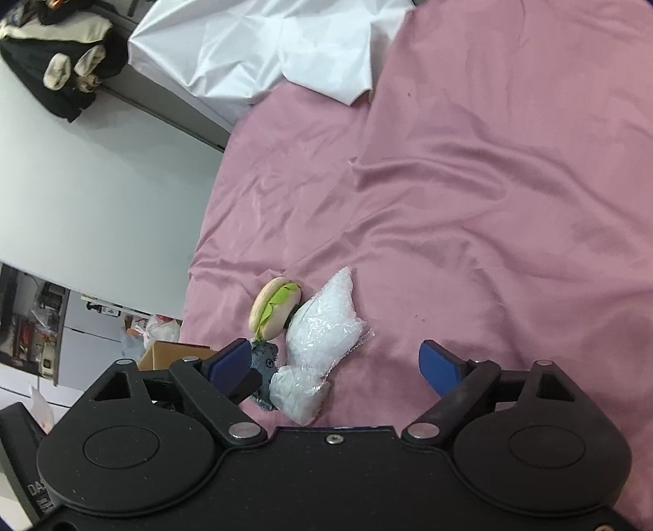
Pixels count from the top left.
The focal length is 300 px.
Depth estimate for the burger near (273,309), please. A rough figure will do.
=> 0.23 meters
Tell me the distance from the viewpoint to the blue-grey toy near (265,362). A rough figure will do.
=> 0.24 meters
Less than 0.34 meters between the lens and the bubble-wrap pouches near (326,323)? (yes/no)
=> Yes
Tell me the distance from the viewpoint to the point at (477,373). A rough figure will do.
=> 0.08 meters
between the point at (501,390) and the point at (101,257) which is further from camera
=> The point at (101,257)
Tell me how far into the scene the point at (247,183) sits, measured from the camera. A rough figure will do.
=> 0.42 meters
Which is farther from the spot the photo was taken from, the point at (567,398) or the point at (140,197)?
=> The point at (140,197)
